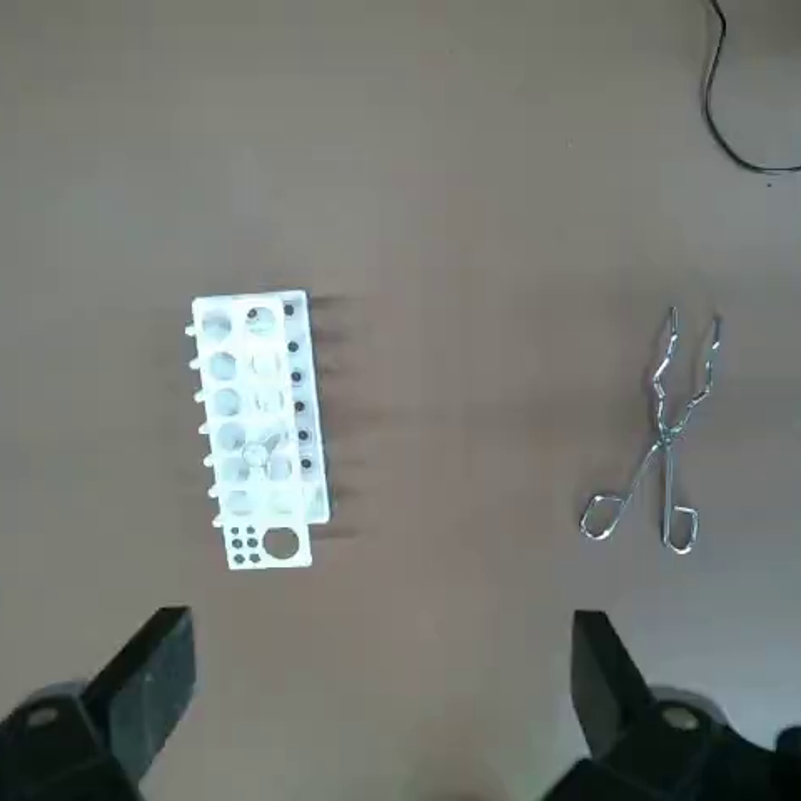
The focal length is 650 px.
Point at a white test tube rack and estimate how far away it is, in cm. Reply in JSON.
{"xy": [259, 429], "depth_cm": 51.3}
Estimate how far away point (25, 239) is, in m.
0.58
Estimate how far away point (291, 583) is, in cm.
64.8
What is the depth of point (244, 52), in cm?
53.5
